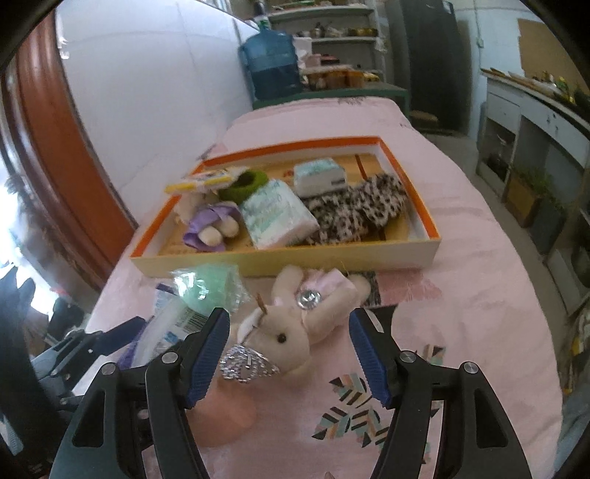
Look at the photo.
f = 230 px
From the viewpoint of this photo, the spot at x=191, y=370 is 6.6 centimeters away.
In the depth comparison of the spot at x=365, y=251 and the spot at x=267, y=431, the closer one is the spot at x=267, y=431.
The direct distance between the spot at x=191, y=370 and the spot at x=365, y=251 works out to 13.3 centimeters.
